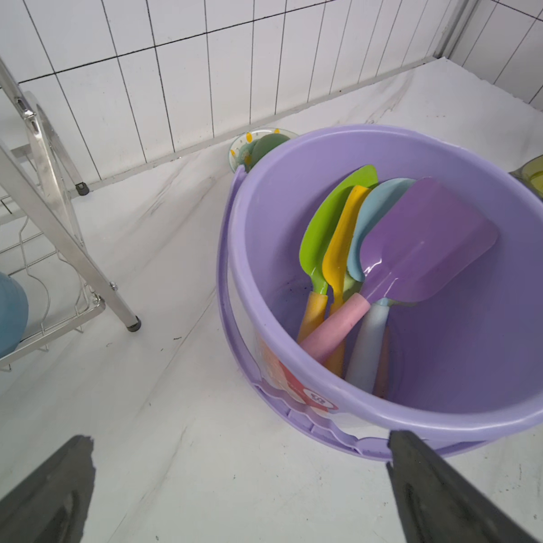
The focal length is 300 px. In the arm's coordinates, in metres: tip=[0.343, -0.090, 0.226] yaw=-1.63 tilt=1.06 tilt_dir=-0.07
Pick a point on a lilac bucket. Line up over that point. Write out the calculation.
Lilac bucket: at (497, 349)
Going straight down, the gripper lands at: (227, 476)
Gap right in the image ≈ 0.173 m
Gap up in the image ≈ 0.060 m
Image right, in the arm's axes = (cos(yaw), sin(yaw)) = (cos(-1.63), sin(-1.63)) = (-0.059, -0.998)
Image up, in the arm's axes = (-sin(yaw), cos(yaw)) = (0.998, -0.059)
Move = gap right · image right + gap up · image up = 0.173 · (-0.059, -0.998) + 0.060 · (0.998, -0.059) = (0.050, -0.176) m
New position = tip + move = (0.343, -0.090) + (0.050, -0.176) = (0.393, -0.266) m
Distance to move = √(0.050² + (-0.176)²) = 0.183 m
Lined up before moving (within 0.02 m)? 0.183 ≥ 0.02, so no
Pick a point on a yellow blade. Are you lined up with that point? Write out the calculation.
Yellow blade: at (334, 266)
Going straight down, the gripper lands at: (227, 476)
Gap right in the image ≈ 0.092 m
Gap up in the image ≈ 0.141 m
Image right, in the arm's axes = (cos(yaw), sin(yaw)) = (cos(-1.63), sin(-1.63)) = (-0.059, -0.998)
Image up, in the arm's axes = (-sin(yaw), cos(yaw)) = (0.998, -0.059)
Move = gap right · image right + gap up · image up = 0.092 · (-0.059, -0.998) + 0.141 · (0.998, -0.059) = (0.135, -0.100) m
New position = tip + move = (0.343, -0.090) + (0.135, -0.100) = (0.478, -0.190) m
Distance to move = √(0.135² + (-0.100)²) = 0.168 m
Lined up (within 0.02 m)? 0.168 ≥ 0.02, so no
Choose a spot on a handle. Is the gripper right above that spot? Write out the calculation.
Handle: at (361, 374)
Going straight down, the gripper lands at: (227, 476)
Gap right in the image ≈ 0.112 m
Gap up in the image ≈ 0.067 m
Image right, in the arm's axes = (cos(yaw), sin(yaw)) = (cos(-1.63), sin(-1.63)) = (-0.059, -0.998)
Image up, in the arm's axes = (-sin(yaw), cos(yaw)) = (0.998, -0.059)
Move = gap right · image right + gap up · image up = 0.112 · (-0.059, -0.998) + 0.067 · (0.998, -0.059) = (0.060, -0.116) m
New position = tip + move = (0.343, -0.090) + (0.060, -0.116) = (0.403, -0.206) m
Distance to move = √(0.060² + (-0.116)²) = 0.131 m
Lined up (within 0.02 m)? 0.131 ≥ 0.02, so no
